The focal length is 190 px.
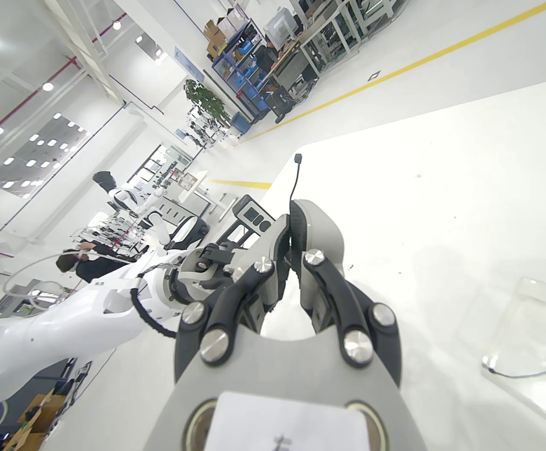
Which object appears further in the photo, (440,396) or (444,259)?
(444,259)

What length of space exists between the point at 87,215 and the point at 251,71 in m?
5.666

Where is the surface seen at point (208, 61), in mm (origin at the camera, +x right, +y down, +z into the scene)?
(-1643, -3040, 3876)

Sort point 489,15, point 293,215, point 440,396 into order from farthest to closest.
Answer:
point 489,15, point 440,396, point 293,215

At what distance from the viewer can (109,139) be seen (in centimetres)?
514.5

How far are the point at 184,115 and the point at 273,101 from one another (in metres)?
3.344

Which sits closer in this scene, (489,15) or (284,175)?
(284,175)

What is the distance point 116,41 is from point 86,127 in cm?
230.5

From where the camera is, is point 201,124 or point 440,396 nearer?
point 440,396

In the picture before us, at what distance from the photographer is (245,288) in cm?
7.9

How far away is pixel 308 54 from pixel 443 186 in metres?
4.111

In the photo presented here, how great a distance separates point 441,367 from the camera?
0.201 metres

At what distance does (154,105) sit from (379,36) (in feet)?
18.624

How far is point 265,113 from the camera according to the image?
4.515 m

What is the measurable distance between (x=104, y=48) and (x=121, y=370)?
680.3 cm

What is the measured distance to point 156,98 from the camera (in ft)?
17.279

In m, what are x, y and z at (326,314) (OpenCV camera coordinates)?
(0.015, 0.043, 0.079)

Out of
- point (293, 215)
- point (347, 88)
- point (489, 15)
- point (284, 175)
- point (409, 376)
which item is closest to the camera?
point (293, 215)

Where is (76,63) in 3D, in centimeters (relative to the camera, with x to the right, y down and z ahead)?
(-549.5, -379.4, 486.8)

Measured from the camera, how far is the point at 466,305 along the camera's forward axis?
214 millimetres

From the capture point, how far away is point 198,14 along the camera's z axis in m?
3.626

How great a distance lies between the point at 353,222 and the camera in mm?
385

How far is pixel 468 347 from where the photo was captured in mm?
196
